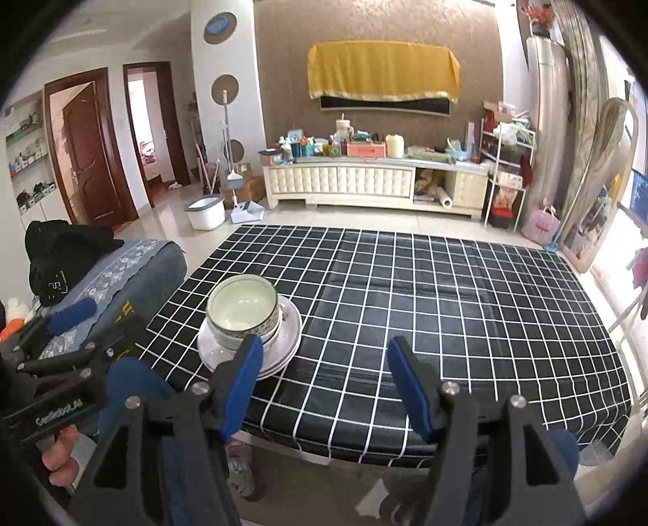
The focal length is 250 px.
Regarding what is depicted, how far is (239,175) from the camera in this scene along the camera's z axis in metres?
1.774

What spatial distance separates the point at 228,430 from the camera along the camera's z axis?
6.2 cm

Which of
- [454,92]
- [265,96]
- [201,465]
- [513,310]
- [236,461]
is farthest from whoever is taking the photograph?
[265,96]

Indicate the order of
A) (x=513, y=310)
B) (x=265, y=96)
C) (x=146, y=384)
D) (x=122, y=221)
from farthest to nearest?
(x=122, y=221) → (x=265, y=96) → (x=513, y=310) → (x=146, y=384)

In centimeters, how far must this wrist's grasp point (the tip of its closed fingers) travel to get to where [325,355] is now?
27.9

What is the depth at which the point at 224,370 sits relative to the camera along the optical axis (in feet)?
0.270

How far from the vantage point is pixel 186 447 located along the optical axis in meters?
0.046

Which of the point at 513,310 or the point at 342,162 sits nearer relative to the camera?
the point at 513,310

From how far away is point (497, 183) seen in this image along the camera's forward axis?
1.392 meters

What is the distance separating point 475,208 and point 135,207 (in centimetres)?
352.4

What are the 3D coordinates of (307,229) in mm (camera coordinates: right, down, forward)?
(-52, -138, 740)

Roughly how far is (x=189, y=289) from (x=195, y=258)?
106.7 centimetres

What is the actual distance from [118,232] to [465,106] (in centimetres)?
371.1

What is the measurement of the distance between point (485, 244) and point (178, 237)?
6.641ft

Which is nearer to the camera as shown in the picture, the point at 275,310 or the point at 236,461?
the point at 275,310

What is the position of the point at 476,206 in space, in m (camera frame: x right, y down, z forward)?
(1.186, -0.535, 1.623)

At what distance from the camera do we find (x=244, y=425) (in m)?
0.309

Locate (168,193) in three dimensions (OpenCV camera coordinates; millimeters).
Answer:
(-2304, -1201, 2987)

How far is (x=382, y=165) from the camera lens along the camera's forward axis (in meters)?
1.596

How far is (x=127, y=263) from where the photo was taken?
683mm

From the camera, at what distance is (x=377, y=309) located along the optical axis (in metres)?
0.468

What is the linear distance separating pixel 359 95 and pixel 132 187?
266.9cm

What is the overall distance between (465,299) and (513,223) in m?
1.717

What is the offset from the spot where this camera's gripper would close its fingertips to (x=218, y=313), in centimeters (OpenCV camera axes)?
(-14.8, 1.7, 18.9)

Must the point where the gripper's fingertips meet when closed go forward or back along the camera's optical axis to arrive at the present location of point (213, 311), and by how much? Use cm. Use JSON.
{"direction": "forward", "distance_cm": 18.9}

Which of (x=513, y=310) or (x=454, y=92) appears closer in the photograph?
(x=513, y=310)

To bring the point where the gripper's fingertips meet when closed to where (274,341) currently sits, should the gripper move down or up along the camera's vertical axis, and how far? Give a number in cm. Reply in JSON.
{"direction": "down", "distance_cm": 6.2}
